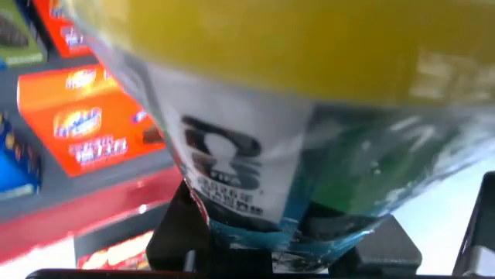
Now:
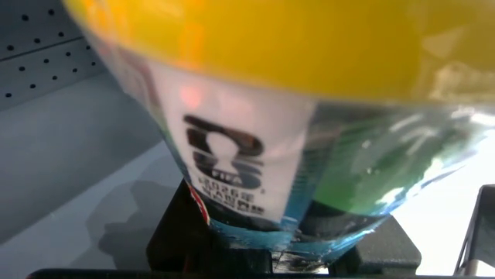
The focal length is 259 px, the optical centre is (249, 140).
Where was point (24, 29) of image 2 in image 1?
out of view
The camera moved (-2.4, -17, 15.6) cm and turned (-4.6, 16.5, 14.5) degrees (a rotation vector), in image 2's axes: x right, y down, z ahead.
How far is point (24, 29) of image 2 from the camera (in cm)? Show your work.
In image 1: out of view, so can't triangulate
Estimated depth ~ 26.7 cm
